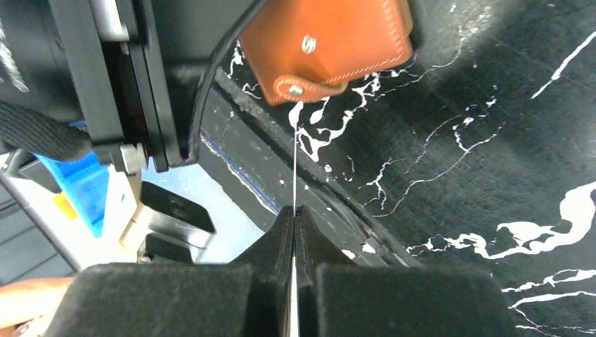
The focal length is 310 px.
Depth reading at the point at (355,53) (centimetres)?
14.6

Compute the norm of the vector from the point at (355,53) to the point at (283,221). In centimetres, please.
8.8

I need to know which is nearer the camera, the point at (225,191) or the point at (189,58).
point at (189,58)

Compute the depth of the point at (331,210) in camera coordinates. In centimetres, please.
26.6

